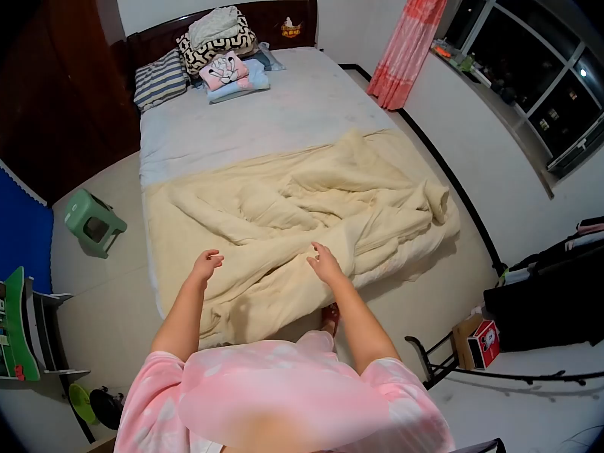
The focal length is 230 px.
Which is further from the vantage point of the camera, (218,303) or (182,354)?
(218,303)

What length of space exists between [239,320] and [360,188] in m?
0.887

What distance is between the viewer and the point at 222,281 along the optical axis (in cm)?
92.7

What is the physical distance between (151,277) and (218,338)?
46.8cm

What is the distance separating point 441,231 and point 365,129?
33.09 inches

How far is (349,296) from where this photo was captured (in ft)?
1.701

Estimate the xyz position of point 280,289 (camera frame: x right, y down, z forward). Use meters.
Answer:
(-0.092, 0.263, 0.950)

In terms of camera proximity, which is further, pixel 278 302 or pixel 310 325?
pixel 310 325

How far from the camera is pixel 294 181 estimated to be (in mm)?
1168

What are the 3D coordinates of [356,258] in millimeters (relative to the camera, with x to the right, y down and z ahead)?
(247, 146, 1032)

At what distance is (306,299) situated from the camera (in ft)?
3.086

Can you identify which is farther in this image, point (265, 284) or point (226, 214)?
point (226, 214)

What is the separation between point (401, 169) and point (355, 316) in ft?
3.623

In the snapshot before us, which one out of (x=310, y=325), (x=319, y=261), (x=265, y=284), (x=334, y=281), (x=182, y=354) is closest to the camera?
(x=182, y=354)

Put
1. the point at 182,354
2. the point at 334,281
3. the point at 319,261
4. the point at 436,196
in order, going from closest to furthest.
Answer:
the point at 182,354 < the point at 334,281 < the point at 319,261 < the point at 436,196

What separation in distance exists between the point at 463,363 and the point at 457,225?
951 millimetres

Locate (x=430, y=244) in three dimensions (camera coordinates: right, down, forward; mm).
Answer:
(754, 100, 1208)

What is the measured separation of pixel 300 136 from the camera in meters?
1.388

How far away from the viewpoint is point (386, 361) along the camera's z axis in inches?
13.75

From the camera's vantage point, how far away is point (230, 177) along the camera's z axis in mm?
1182

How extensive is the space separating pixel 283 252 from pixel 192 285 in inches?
21.88

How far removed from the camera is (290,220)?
1103mm

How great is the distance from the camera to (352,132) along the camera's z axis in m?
1.447
